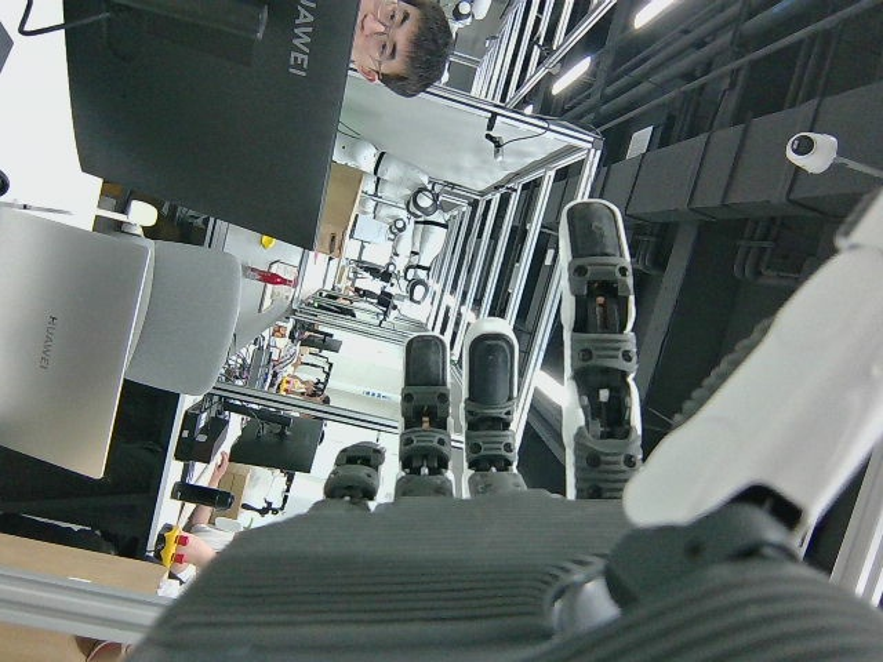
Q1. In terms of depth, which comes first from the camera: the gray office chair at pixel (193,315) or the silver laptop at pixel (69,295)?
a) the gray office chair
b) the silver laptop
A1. b

